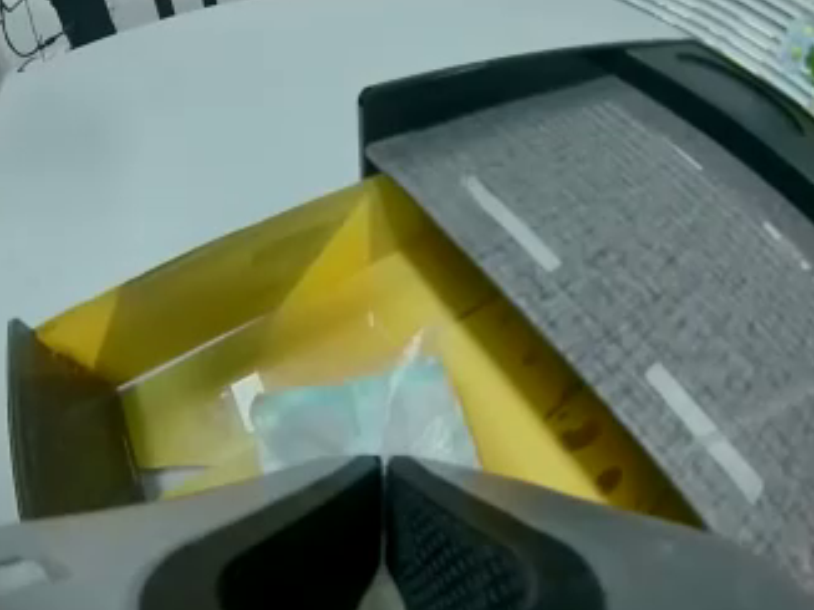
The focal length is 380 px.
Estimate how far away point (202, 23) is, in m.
0.38
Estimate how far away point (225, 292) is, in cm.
12.3
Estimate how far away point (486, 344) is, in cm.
13.7
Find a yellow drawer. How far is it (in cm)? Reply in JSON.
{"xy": [212, 287], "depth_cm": 11.8}
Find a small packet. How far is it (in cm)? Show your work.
Pixel: (334, 404)
Edge pixels: (265, 468), (457, 397)
Size in the image = √((457 - 265)² + (468 - 397)²) = 205 px
Real size ≈ 6.6 cm
Distance = focal length · real size / size in the image = 380 · 6.6 / 205 = 12.2 cm
